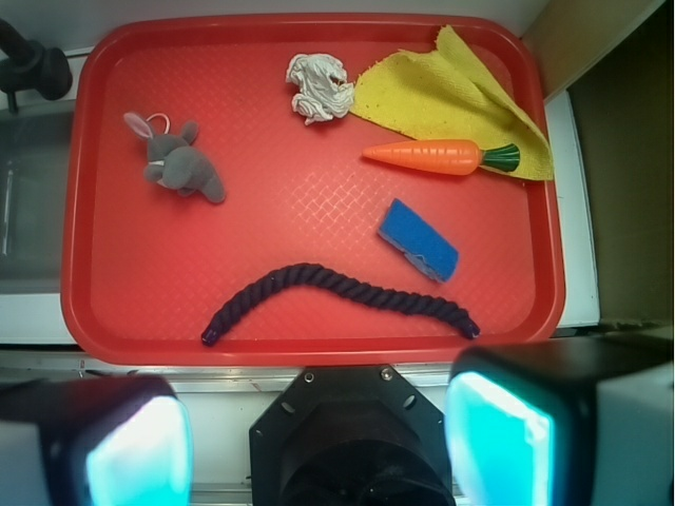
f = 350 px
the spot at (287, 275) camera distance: 0.28 m
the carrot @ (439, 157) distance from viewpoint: 0.28 m
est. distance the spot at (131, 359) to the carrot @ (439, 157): 0.30 m
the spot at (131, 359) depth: 0.27 m
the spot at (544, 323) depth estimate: 0.28 m
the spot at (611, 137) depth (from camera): 0.28 m
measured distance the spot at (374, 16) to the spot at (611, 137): 0.23 m
